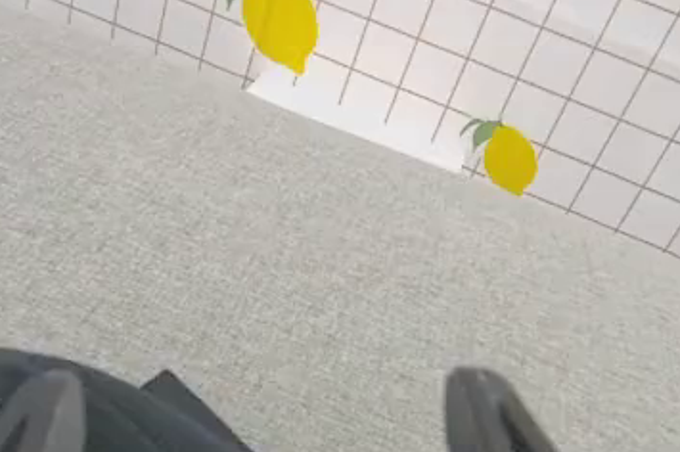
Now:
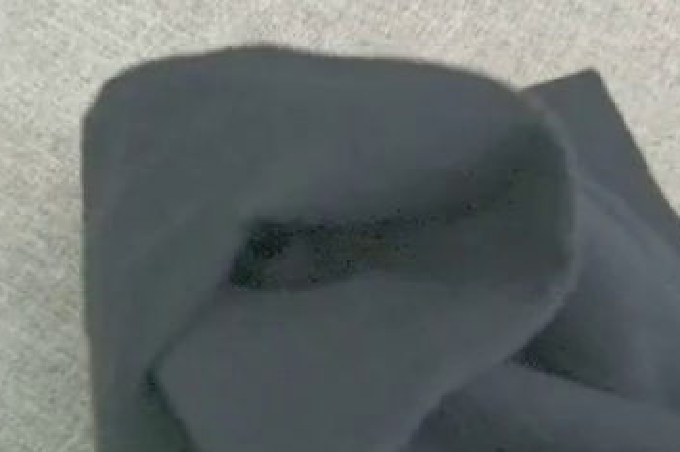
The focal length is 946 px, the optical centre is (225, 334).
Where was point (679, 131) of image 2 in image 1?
[255, 431]
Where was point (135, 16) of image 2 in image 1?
out of view
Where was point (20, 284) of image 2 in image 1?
out of view
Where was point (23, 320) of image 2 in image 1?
out of view
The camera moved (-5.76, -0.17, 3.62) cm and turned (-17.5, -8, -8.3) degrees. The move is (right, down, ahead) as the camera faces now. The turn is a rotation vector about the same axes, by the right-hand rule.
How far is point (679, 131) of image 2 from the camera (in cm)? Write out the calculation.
Match in image 1: (255, 431)
Lens distortion: small
With the camera's turn undone = (255, 431) rotated by (17.5, 8, 8.3) degrees = (397, 152)
Shift in x = 397 - 679 = -282 px
Pixels from centre = 397 - 225 = 172 px
Depth = (focal length * move right - pixels from centre * move ahead) / shift = (946 * (-5.76) - 172 * 3.62) / (-282) = (-5448.96 - 622.64) / (-282) = -6071.6 / (-282) = 21.5 cm
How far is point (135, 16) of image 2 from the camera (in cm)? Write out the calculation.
Match in image 1: out of view, so can't triangulate
Estimated depth ≈ 20.2 cm
